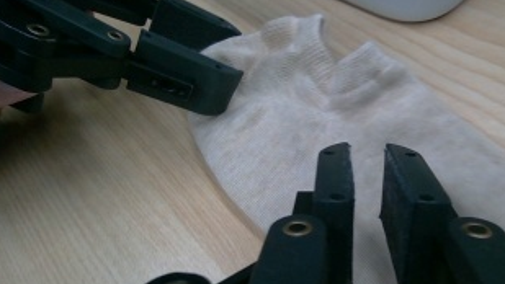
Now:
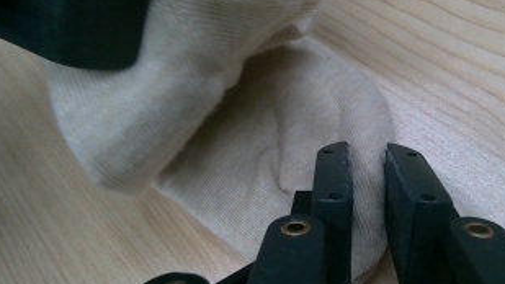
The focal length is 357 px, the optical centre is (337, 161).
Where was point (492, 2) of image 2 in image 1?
[469, 48]
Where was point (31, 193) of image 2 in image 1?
[67, 184]
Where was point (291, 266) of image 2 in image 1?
on the gripper
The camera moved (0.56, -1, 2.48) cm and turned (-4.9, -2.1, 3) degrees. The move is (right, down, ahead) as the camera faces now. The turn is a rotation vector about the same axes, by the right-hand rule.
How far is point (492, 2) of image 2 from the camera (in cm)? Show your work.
In image 1: (469, 48)
Lens distortion: small
Without the rotation = (469, 48) rotated by (4.9, 2.1, -3) degrees = (481, 4)
Shift in x = 481 - 492 = -11 px
Pixels from centre = 481 - 337 = 144 px
Depth = (focal length * move right - pixels from centre * move ahead) / shift = (357 * 0.56 - 144 * 2.48) / (-11) = (199.92 - 357.12) / (-11) = -157.2 / (-11) = 14.3 cm
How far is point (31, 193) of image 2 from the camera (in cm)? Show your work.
In image 1: (67, 184)
Lens distortion: small
Without the rotation = (67, 184) rotated by (4.9, 2.1, -3) degrees = (89, 167)
Shift in x = 89 - 31 = 58 px
Pixels from centre = 89 - 337 = -248 px
Depth = (focal length * move right - pixels from centre * move ahead) / shift = (357 * 0.56 - (-248) * 2.48) / 58 = (199.92 - (-615.04)) / 58 = 814.96 / 58 = 14.1 cm
